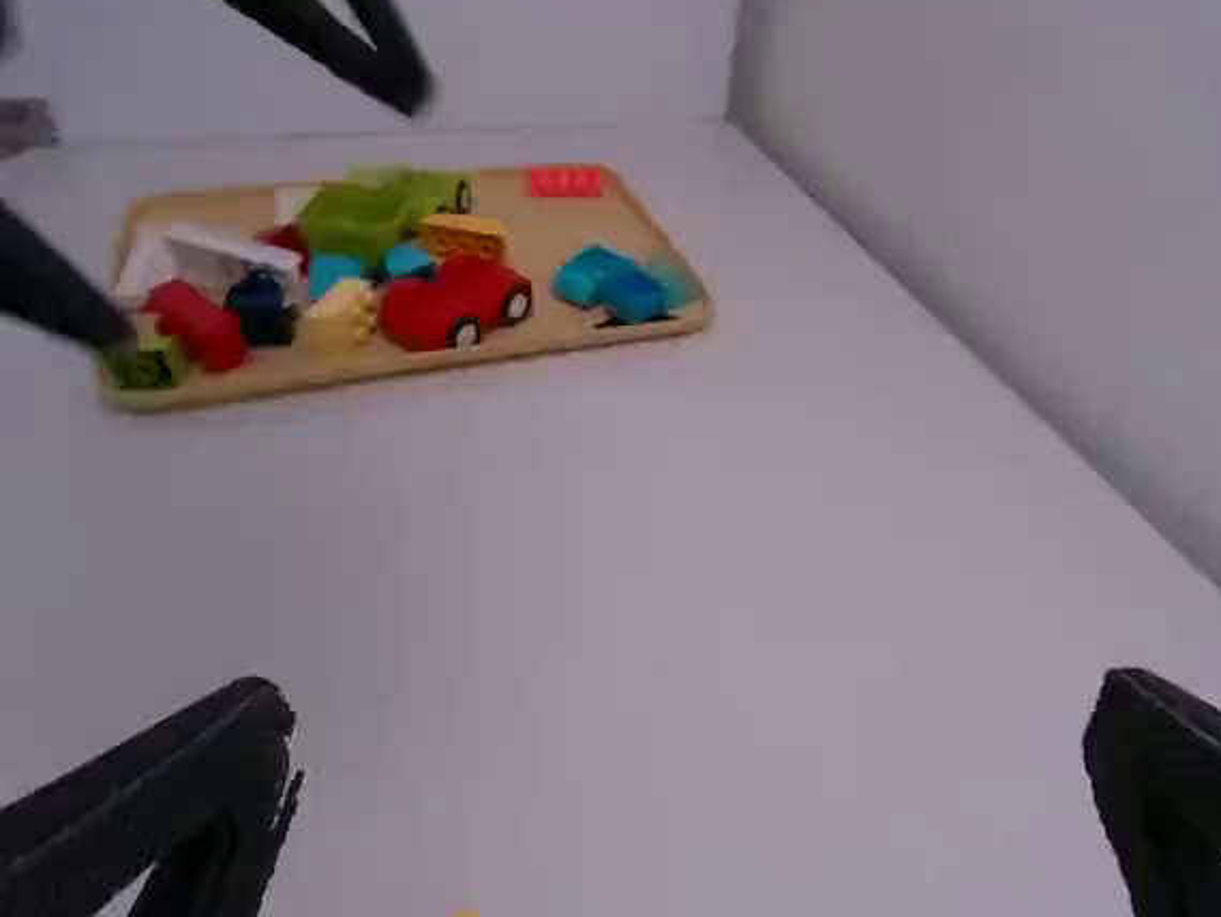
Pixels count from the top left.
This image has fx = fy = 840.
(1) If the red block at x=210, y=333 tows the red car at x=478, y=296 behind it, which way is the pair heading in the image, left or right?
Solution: Left
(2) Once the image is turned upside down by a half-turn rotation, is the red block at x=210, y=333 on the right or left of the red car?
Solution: Right
